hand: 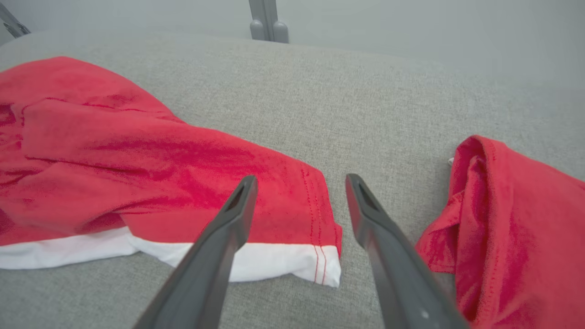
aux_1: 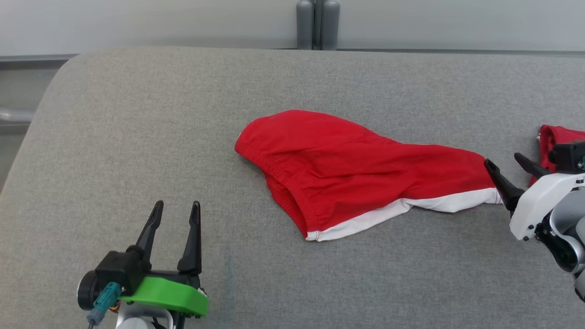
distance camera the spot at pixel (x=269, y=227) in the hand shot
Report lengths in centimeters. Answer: 14.5
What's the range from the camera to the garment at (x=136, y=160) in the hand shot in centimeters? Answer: 16.7
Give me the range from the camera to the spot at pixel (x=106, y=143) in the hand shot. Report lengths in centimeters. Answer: 16.3
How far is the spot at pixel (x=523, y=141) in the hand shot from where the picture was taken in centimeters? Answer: 20.5
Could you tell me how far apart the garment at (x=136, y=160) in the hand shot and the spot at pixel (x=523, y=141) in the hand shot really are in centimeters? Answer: 33.7
